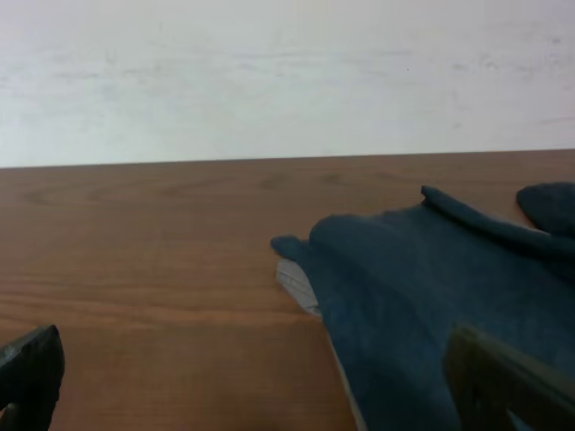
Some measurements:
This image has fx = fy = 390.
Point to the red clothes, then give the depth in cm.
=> No red clothes in view, so I can't say.
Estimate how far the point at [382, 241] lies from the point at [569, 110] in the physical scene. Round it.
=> approx. 44 centimetres
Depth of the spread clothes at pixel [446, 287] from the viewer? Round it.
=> approx. 32 centimetres
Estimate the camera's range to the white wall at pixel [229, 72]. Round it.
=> approx. 54 centimetres
